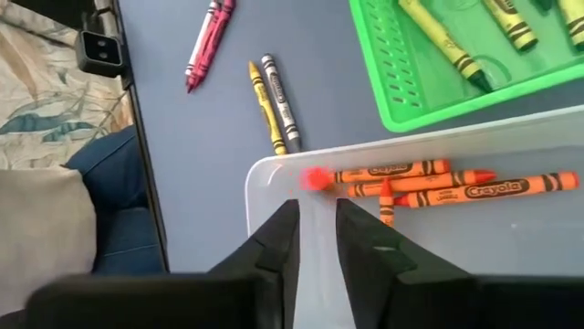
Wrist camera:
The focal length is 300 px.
Projected onto the approach axis, the distance from the fingertips to the orange crayon located at (552, 182) comes to 3.5 cm.
The fingertips would come level with the yellow crayon located at (278, 144) after a forward move of 13.8 cm.
For the fingers to line up with the orange crayon located at (552, 182), the hand should shift 11.7 cm right.
Along where the gripper points, the separation between its tips and the green basket located at (424, 94) is 8.8 cm.
Compared with the fingertips, the green basket located at (424, 94) sits off to the side by 7.2 cm right.
The vertical component of the green basket located at (424, 94)'s offset from the gripper axis, in the wrist image, is 3.2 cm up.
